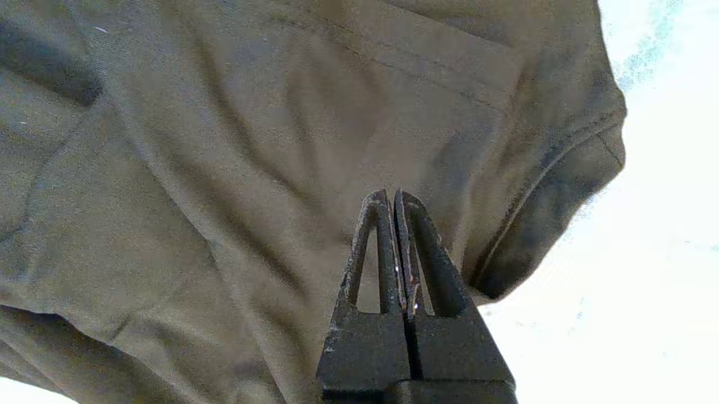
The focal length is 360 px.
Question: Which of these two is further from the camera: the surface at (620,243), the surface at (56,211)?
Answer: Of the surface at (620,243) and the surface at (56,211), the camera is farther from the surface at (620,243).

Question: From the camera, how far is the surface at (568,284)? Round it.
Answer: The camera sees the surface at (568,284) at a depth of 17 cm.

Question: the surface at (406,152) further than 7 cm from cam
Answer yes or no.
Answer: yes

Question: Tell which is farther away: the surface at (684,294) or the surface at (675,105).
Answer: Comparing the surface at (684,294) with the surface at (675,105), the object at greater depth is the surface at (684,294).

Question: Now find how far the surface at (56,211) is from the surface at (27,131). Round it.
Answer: Straight-line distance, the surface at (27,131) to the surface at (56,211): 3 cm.

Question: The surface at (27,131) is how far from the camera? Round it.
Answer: From the lens, the surface at (27,131) is about 14 cm away.

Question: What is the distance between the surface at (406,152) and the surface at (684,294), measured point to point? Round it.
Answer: The distance of the surface at (406,152) from the surface at (684,294) is about 16 cm.

